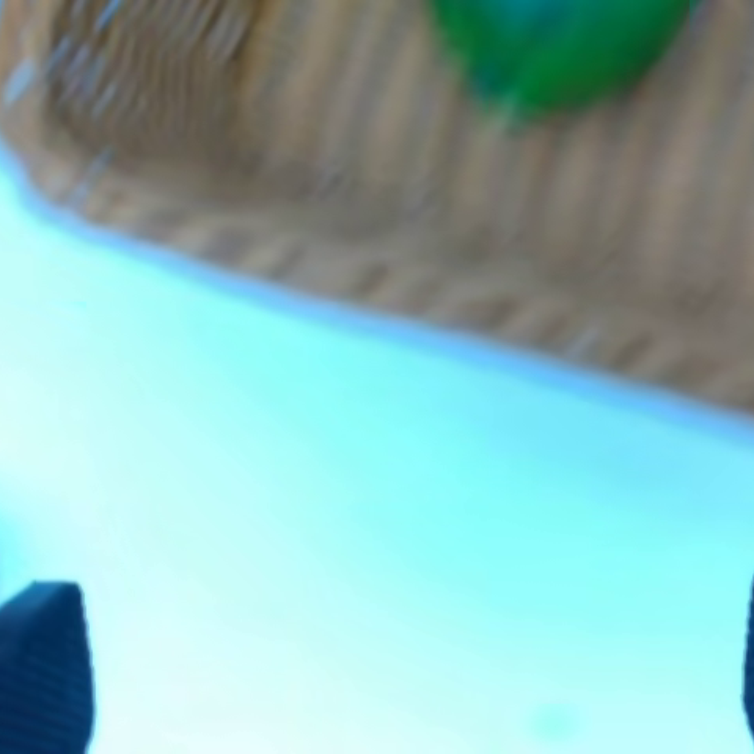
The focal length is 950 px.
Is the fruit @ (x=563, y=40) on the left or right of the gripper as seen in the photo?
right
Does the robot need to move its hand up or down, as its camera sees things, to point at the wicker @ (x=357, y=175)?
up
State the lateral offset of the wicker @ (x=357, y=175) with respect to the gripper tips. Use cm.
left: 0.7
how much further does the gripper need to advance to be level with the wicker @ (x=357, y=175)
Use cm. Digits only.
16.6
Please estimate how far the fruit @ (x=563, y=40) lies ahead of the gripper tips along its pointing axis. Use cm. Digits only.
13.8
